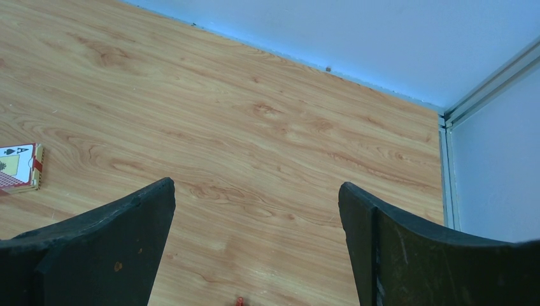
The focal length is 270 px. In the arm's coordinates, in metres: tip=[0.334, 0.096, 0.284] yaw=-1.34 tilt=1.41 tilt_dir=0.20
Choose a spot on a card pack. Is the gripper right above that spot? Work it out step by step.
Card pack: at (19, 167)
Going straight down, the gripper lands at: (229, 261)
Offset right in the image ≈ -0.293 m
Offset up in the image ≈ 0.107 m
Image right, in the arm's axes = (cos(yaw), sin(yaw)) = (cos(-1.34), sin(-1.34)) = (0.229, -0.973)
Image up, in the arm's axes = (-sin(yaw), cos(yaw)) = (0.973, 0.229)
Move = offset right × image right + offset up × image up = -0.293 × (0.229, -0.973) + 0.107 × (0.973, 0.229) = (0.037, 0.310) m
New position = tip + move = (0.334, 0.096) + (0.037, 0.310) = (0.371, 0.406) m
Length of the move = √(0.037² + 0.310²) = 0.312 m
Lined up (within 0.02 m)? 0.312 ≥ 0.02, so no
